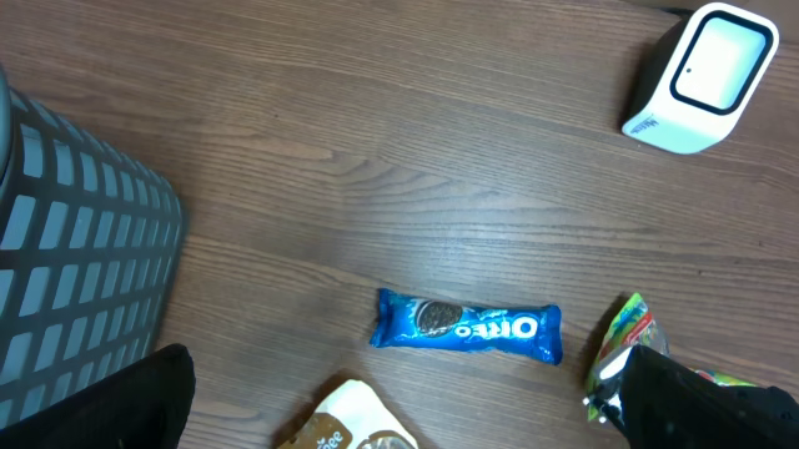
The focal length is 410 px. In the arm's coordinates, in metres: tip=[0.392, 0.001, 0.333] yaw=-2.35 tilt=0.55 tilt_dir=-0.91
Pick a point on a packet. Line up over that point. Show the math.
Packet: pixel (422, 323)
Spot straight below the gripper: (376, 284)
Offset right in the picture ≈ 0.045 m
Offset up in the picture ≈ -0.036 m
Picture right, in the arm's axes = (cos(yaw), sin(yaw)) = (cos(-2.35), sin(-2.35)) = (-0.703, -0.711)
Picture up, in the arm's axes = (-sin(yaw), cos(yaw)) = (0.711, -0.703)
Move = offset right × picture right + offset up × picture up = 0.045 × (-0.703, -0.711) + (-0.036) × (0.711, -0.703) = (-0.057, -0.007) m
Target = tip + move = (0.392, 0.001) + (-0.057, -0.007) = (0.335, -0.006) m
Length of the move = √((-0.057)² + (-0.007)²) = 0.057 m
Already lined up (within 0.02 m)? 0.057 ≥ 0.02, so no
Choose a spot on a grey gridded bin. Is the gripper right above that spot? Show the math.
Grey gridded bin: pixel (93, 223)
Spot straight below the gripper: (376, 284)
Offset right in the picture ≈ -0.174 m
Offset up in the picture ≈ 0.046 m
Picture right, in the arm's axes = (cos(yaw), sin(yaw)) = (cos(-2.35), sin(-2.35)) = (-0.703, -0.711)
Picture up, in the arm's axes = (-sin(yaw), cos(yaw)) = (0.711, -0.703)
Move = offset right × picture right + offset up × picture up = -0.174 × (-0.703, -0.711) + 0.046 × (0.711, -0.703) = (0.155, 0.091) m
Target = tip + move = (0.392, 0.001) + (0.155, 0.091) = (0.547, 0.092) m
Length of the move = √(0.155² + 0.091²) = 0.180 m
Lined up (within 0.02 m)? 0.180 ≥ 0.02, so no
